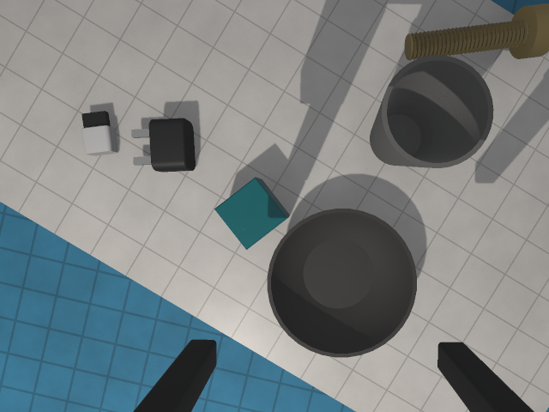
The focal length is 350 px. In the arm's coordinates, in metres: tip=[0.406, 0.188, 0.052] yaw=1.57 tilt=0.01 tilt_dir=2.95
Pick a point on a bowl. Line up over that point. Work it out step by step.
Bowl: at (341, 282)
Going straight down, the gripper lands at: (319, 287)
Error right in the image: about 0.019 m
Error up in the image: about 0.004 m
Image right, in the arm's axes = (cos(yaw), sin(yaw)) = (cos(1.57), sin(1.57)) = (0.001, 1.000)
Image up, in the arm's axes = (-sin(yaw), cos(yaw)) = (-1.000, 0.001)
Move = error right * image right + error up * image up = 0.019 * (0.001, 1.000) + 0.004 * (-1.000, 0.001) = (-0.004, 0.019) m
Goal = tip + move = (0.406, 0.188) + (-0.004, 0.019) = (0.402, 0.207) m
Distance to move = sqrt((-0.004)^2 + 0.019^2) = 0.019 m
Lined up before moving (within 0.02 m)? 0.019 < 0.02, so yes
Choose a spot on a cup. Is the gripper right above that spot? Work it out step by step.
Cup: at (432, 114)
Going straight down, the gripper lands at: (319, 287)
Error right in the image: about 0.084 m
Error up in the image: about 0.140 m
Image right, in the arm's axes = (cos(yaw), sin(yaw)) = (cos(1.57), sin(1.57)) = (0.001, 1.000)
Image up, in the arm's axes = (-sin(yaw), cos(yaw)) = (-1.000, 0.001)
Move = error right * image right + error up * image up = 0.084 * (0.001, 1.000) + 0.140 * (-1.000, 0.001) = (-0.140, 0.084) m
Goal = tip + move = (0.406, 0.188) + (-0.140, 0.084) = (0.266, 0.272) m
Distance to move = sqrt((-0.140)^2 + 0.084^2) = 0.163 m
Lined up (within 0.02 m)? 0.163 >= 0.02, so no
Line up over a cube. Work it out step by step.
Cube: at (252, 212)
Going straight down, the gripper lands at: (319, 287)
Error right in the image: about -0.051 m
Error up in the image: about 0.065 m
Image right, in the arm's axes = (cos(yaw), sin(yaw)) = (cos(1.57), sin(1.57)) = (0.001, 1.000)
Image up, in the arm's axes = (-sin(yaw), cos(yaw)) = (-1.000, 0.001)
Move = error right * image right + error up * image up = -0.051 * (0.001, 1.000) + 0.065 * (-1.000, 0.001) = (-0.065, -0.051) m
Goal = tip + move = (0.406, 0.188) + (-0.065, -0.051) = (0.341, 0.137) m
Distance to move = sqrt((-0.065)^2 + (-0.051)^2) = 0.083 m
Lined up before moving (within 0.02 m)? 0.083 >= 0.02, so no
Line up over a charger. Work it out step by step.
Charger: at (168, 145)
Going straight down, the gripper lands at: (319, 287)
Error right in the image: about -0.118 m
Error up in the image: about 0.115 m
Image right, in the arm's axes = (cos(yaw), sin(yaw)) = (cos(1.57), sin(1.57)) = (0.001, 1.000)
Image up, in the arm's axes = (-sin(yaw), cos(yaw)) = (-1.000, 0.001)
Move = error right * image right + error up * image up = -0.118 * (0.001, 1.000) + 0.115 * (-1.000, 0.001) = (-0.115, -0.118) m
Goal = tip + move = (0.406, 0.188) + (-0.115, -0.118) = (0.291, 0.070) m
Distance to move = sqrt((-0.115)^2 + (-0.118)^2) = 0.165 m
Lined up before moving (within 0.02 m)? 0.165 >= 0.02, so no
